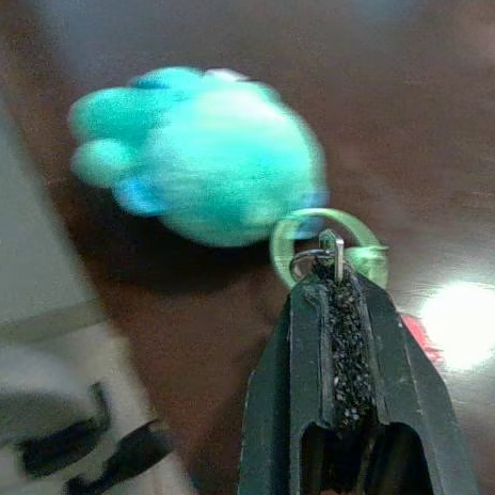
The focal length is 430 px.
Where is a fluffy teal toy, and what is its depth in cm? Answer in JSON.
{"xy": [200, 150], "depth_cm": 14.6}
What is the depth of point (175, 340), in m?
0.16
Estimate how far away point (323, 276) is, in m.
0.10
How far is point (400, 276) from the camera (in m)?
0.18
